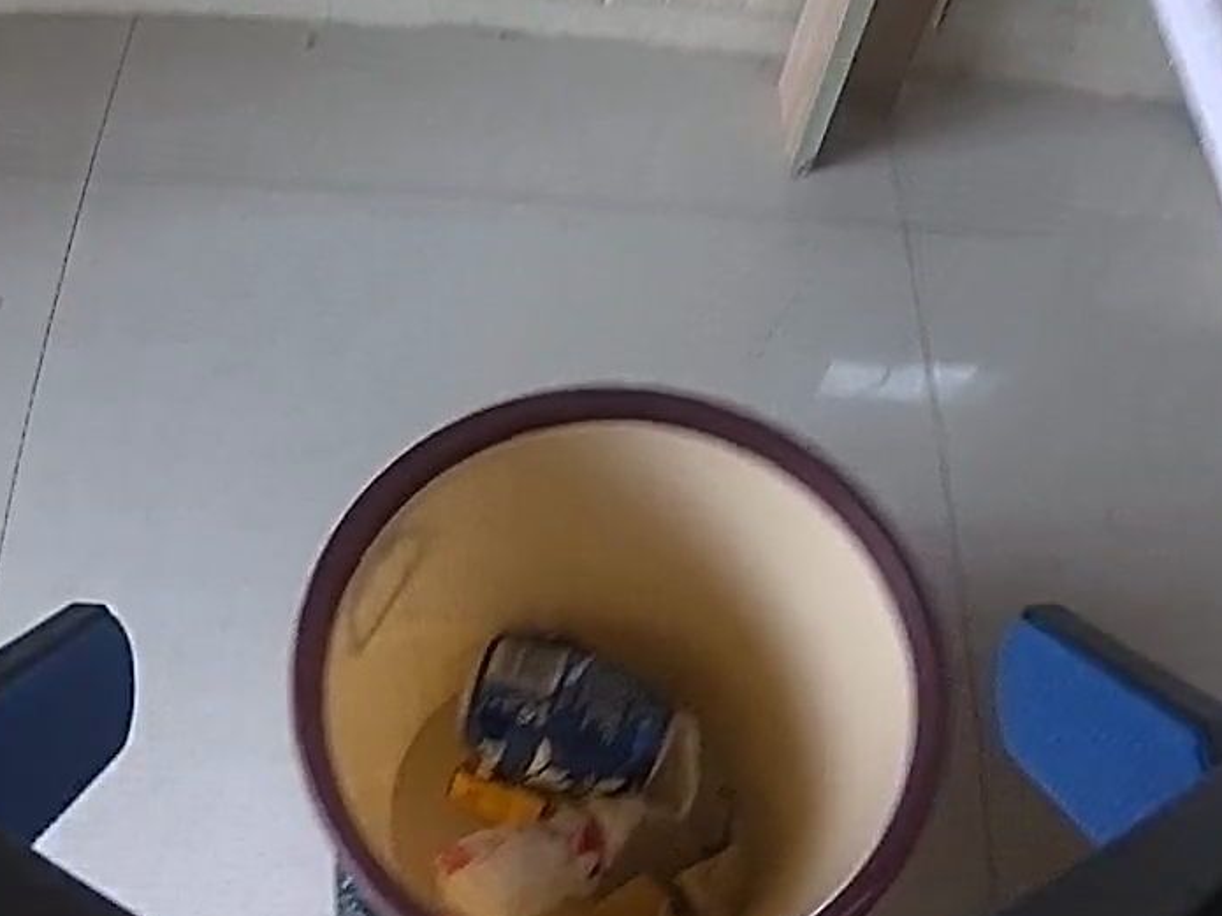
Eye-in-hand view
Prompt: How broad is the crushed blue soda can? Give it in centimeters.
Response: 10.1 centimetres

Prompt: How far away does the crushed blue soda can sit from the point where this was shot? Give it in centimeters.
Response: 63.1 centimetres

